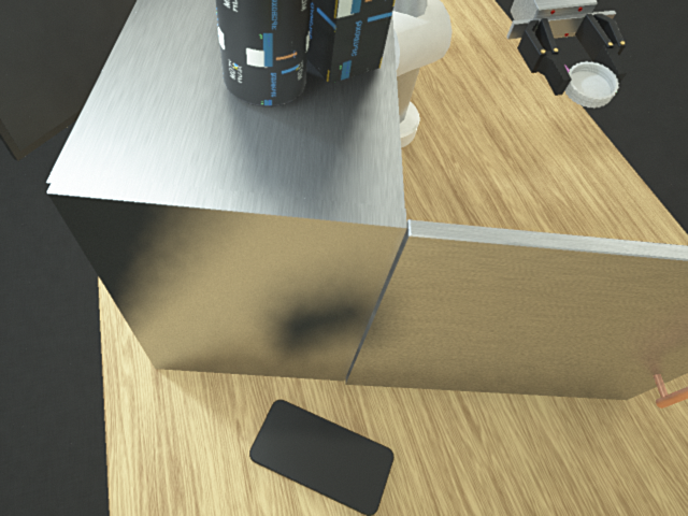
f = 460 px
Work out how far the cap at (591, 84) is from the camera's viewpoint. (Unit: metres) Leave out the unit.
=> 0.529
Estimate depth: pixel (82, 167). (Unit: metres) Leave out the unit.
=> 0.311
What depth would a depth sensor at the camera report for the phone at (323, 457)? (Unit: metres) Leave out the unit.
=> 0.533
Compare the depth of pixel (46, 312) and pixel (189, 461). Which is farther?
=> pixel (46, 312)
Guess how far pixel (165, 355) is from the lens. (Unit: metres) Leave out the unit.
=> 0.531
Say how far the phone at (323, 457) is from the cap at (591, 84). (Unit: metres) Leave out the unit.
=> 0.526
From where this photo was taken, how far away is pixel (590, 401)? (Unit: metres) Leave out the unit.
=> 0.623
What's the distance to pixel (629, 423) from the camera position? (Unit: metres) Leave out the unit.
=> 0.614
